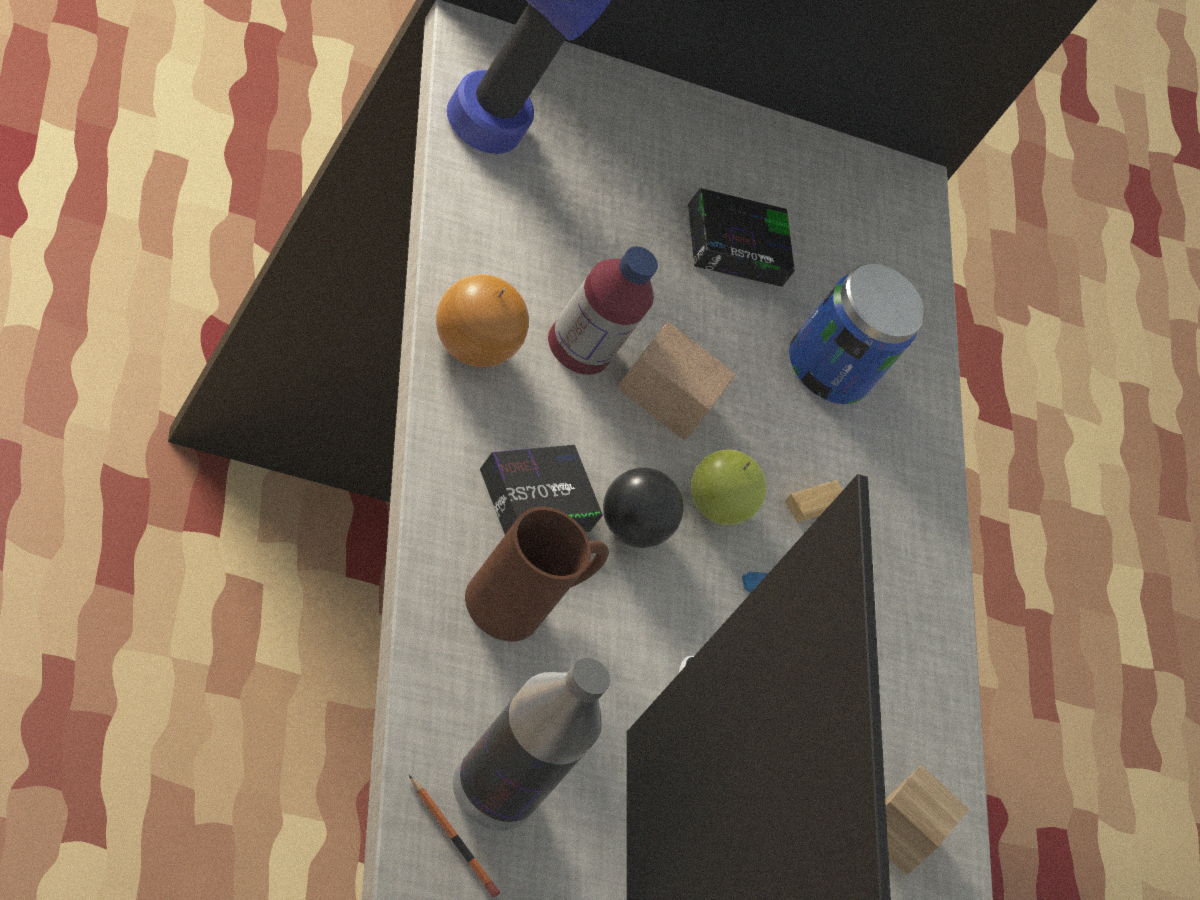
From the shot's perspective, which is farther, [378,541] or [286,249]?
[378,541]

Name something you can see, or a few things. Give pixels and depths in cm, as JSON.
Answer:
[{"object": "pencil", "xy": [456, 839], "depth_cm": 235.1}, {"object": "bottle", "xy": [531, 745], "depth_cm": 228.7}]

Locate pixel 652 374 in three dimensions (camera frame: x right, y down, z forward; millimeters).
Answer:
(45, -64, 2650)

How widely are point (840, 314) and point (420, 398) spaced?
0.39 metres

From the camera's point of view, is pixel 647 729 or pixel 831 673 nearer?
pixel 831 673

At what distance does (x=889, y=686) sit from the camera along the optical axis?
8.615ft

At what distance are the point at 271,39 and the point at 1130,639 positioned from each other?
1.29 m

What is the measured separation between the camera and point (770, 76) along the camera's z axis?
2.92 metres

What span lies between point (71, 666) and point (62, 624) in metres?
0.05

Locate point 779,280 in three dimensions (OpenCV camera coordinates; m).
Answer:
(0.163, -0.154, 2.825)

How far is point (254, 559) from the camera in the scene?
337.1 cm

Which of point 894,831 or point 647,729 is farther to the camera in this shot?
point 894,831

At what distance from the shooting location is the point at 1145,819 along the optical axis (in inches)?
146.13

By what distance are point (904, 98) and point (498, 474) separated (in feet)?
2.14

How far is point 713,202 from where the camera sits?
9.245 feet

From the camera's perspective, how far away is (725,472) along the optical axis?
8.542 feet

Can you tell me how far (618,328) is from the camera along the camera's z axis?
8.600 ft

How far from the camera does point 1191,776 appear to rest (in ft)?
12.41
